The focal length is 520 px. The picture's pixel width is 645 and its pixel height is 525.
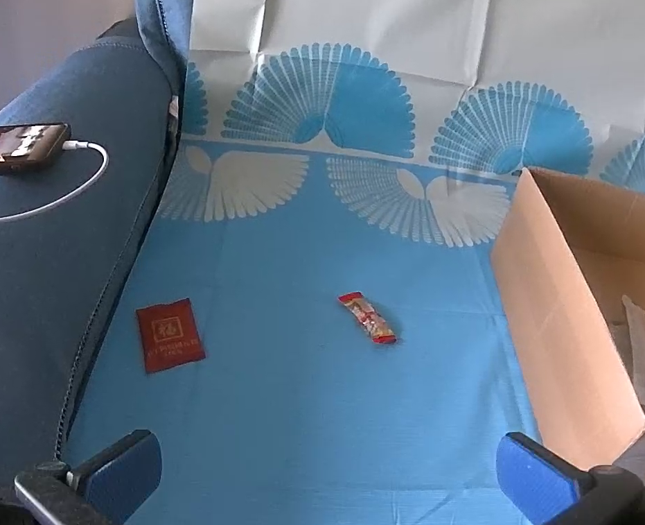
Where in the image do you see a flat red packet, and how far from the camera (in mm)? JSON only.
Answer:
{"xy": [170, 334], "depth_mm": 488}

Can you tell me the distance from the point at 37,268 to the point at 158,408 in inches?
6.33

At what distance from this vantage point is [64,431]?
36.7cm

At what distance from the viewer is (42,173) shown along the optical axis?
393 mm

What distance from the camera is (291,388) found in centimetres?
46.1

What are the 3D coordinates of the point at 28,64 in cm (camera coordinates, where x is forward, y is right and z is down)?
(86.7, -58.9, -41.2)

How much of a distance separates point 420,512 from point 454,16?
2.098 feet

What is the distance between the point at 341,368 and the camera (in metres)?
0.48

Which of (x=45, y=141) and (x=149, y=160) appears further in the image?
(x=149, y=160)

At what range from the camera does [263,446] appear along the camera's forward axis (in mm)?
412

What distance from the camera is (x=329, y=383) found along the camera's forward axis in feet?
1.54

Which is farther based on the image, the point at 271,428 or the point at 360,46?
the point at 360,46

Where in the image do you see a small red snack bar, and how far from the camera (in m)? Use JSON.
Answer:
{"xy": [367, 318], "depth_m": 0.531}

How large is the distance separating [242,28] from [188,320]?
16.43 inches

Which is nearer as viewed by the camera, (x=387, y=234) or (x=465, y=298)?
(x=465, y=298)

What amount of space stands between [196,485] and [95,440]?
0.322 feet

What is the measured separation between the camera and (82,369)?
42.2cm

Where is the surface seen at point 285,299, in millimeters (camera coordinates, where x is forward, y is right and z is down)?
(546, -40, 39)

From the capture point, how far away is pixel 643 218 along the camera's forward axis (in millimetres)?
598
